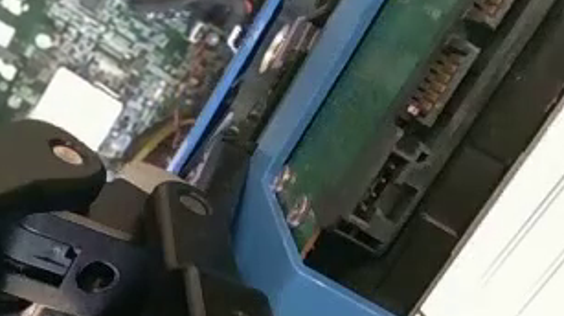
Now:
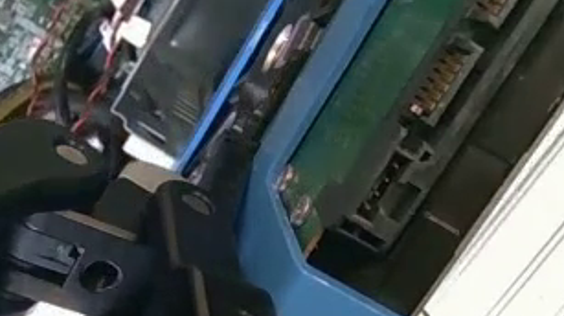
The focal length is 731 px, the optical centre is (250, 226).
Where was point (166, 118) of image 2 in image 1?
hidden
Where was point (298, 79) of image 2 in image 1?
on the gripper
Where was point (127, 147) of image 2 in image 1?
hidden
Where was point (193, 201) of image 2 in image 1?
on the gripper
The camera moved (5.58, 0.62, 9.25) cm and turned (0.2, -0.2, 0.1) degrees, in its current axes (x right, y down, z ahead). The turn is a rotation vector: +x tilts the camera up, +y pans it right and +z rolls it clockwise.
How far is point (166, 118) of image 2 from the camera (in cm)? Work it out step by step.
In image 1: hidden, so can't triangulate
Estimated depth ≈ 25.9 cm
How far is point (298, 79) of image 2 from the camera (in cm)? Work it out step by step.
In image 1: it moves with the camera, so can't triangulate
Estimated depth ≈ 15.3 cm
